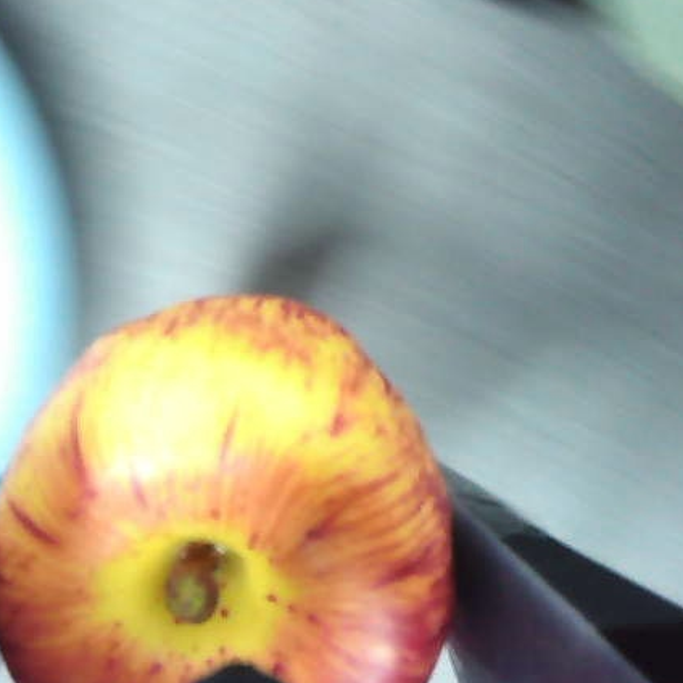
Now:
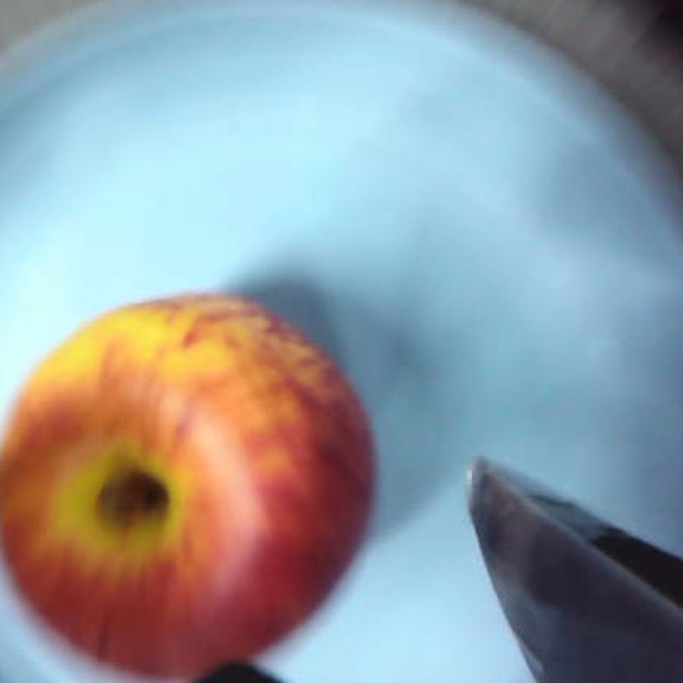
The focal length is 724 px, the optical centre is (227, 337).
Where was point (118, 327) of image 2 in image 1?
moved
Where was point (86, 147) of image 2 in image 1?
out of view
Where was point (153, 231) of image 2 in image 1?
out of view
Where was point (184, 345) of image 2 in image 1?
moved
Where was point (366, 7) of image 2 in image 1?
out of view
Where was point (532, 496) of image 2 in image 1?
on the gripper
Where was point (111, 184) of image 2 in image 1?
out of view
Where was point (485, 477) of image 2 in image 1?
on the gripper
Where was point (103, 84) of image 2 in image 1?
out of view
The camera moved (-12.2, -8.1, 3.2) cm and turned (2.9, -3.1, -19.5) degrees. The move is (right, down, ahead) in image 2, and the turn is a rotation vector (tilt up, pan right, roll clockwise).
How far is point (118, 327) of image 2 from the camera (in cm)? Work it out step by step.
Match in image 1: it moved, so can't triangulate
Estimated depth ≈ 11.4 cm
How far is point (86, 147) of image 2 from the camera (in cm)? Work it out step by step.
Match in image 1: out of view, so can't triangulate
Estimated depth ≈ 17.5 cm
